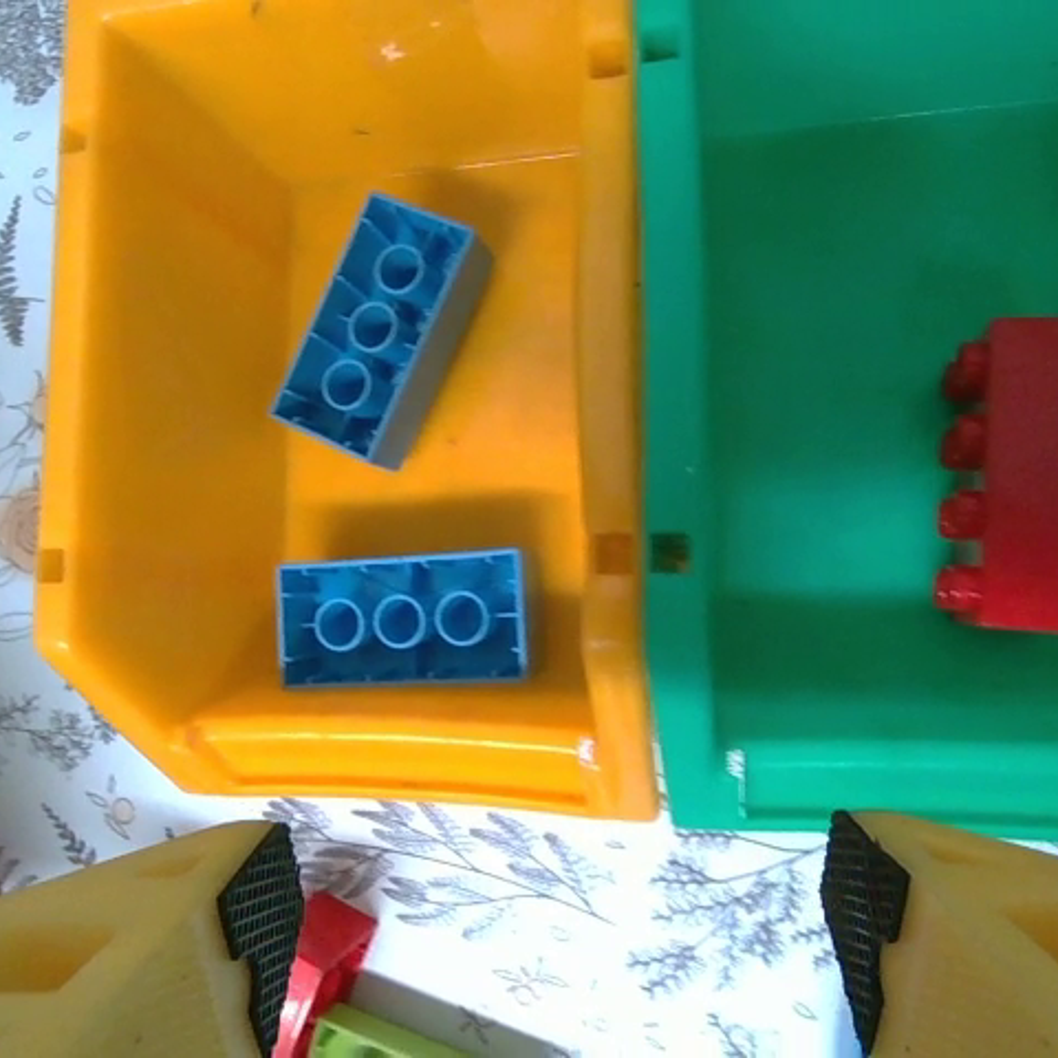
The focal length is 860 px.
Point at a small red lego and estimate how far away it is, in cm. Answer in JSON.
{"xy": [1021, 380], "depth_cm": 17.5}
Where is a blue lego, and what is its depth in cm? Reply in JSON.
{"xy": [404, 292], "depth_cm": 21.6}
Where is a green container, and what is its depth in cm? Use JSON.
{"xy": [880, 177], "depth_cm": 21.3}
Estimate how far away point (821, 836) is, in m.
0.207
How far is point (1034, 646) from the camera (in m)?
0.196
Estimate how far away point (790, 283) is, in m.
0.216
